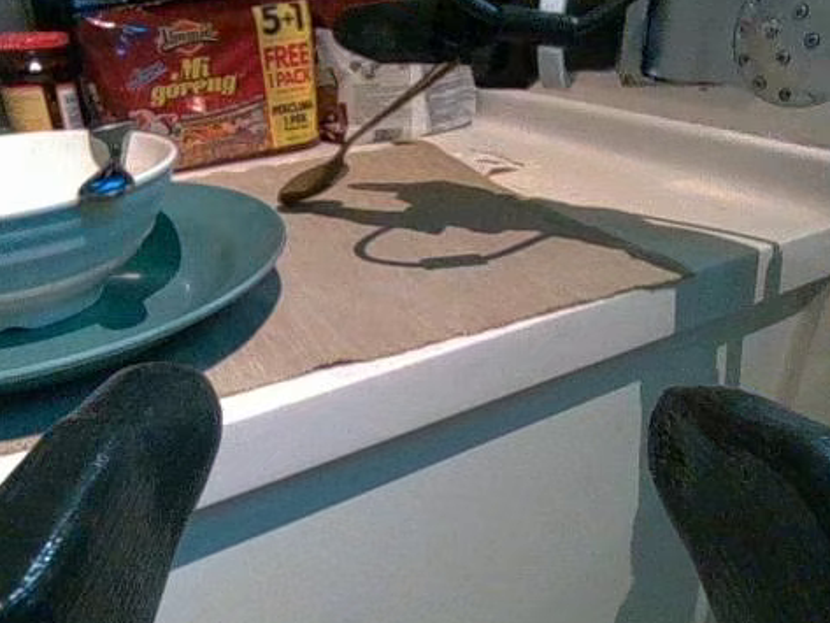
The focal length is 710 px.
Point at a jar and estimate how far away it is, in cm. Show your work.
Location: (35, 67)
Edge pixels: (0, 86), (76, 75)
Size in the image = √((76 − 0)² + (86 − 75)²) = 77 px
Real size ≈ 6.0 cm
Distance from the camera = focal length × real size / size in the image = 710 × 6.0 / 77 = 55.3 cm
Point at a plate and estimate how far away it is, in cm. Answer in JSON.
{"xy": [214, 243], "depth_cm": 38.7}
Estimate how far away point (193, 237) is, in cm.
39.6
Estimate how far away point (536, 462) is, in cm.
40.2
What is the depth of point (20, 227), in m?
0.263
